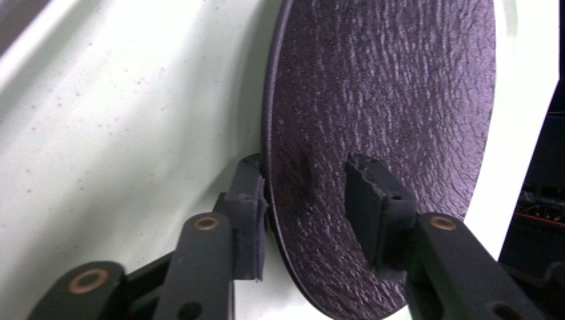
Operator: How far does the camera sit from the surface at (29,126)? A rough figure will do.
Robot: 3 in.
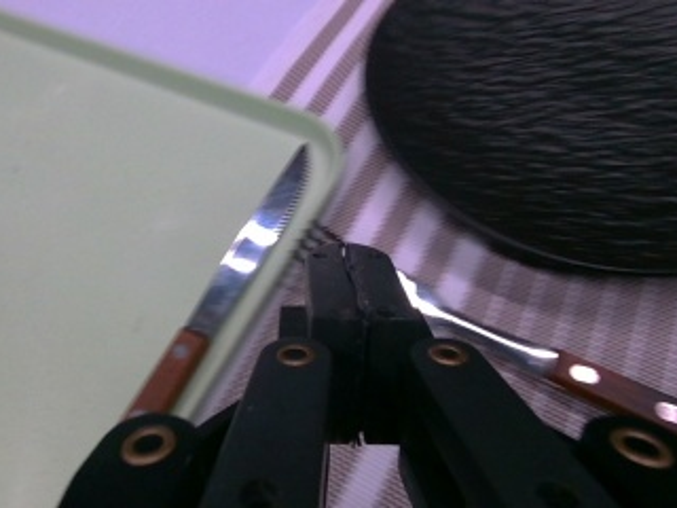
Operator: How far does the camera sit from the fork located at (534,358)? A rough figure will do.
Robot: 7 in.
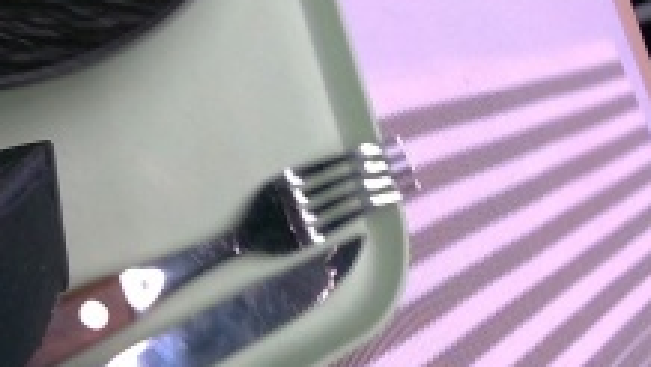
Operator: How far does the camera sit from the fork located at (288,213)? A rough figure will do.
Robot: 8 in.
